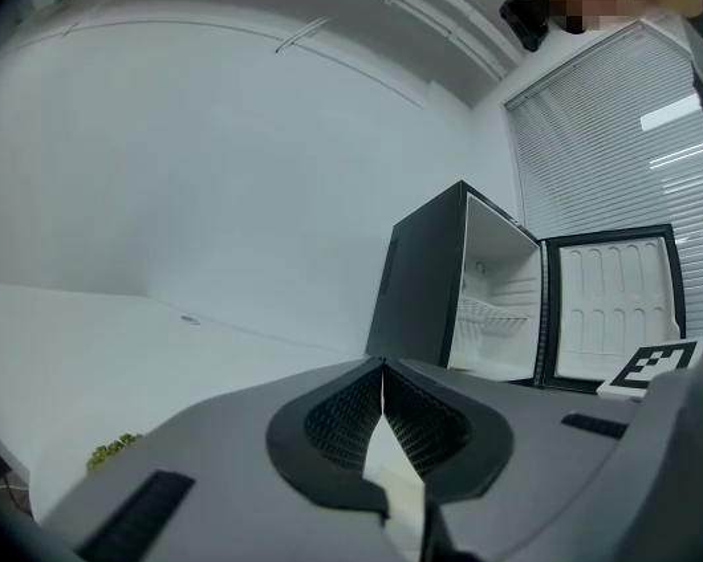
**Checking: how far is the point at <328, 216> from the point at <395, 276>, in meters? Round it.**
0.32 meters

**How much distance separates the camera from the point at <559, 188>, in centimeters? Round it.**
51 centimeters

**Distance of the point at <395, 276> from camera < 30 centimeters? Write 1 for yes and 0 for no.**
0

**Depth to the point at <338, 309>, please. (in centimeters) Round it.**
68 centimeters

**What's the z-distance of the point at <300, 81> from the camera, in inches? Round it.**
27 inches

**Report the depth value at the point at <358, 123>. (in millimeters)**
767 millimeters

